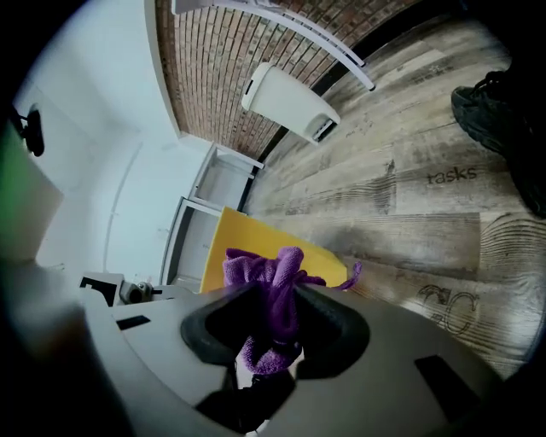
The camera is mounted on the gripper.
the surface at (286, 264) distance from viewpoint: 10.4 centimetres
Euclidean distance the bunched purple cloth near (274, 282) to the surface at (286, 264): 1.8 centimetres
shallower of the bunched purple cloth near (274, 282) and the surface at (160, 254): the bunched purple cloth near (274, 282)
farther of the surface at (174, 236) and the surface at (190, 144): the surface at (190, 144)
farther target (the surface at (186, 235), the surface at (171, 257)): the surface at (186, 235)
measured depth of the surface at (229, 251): 11.4 centimetres
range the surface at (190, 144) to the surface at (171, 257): 166.1 centimetres
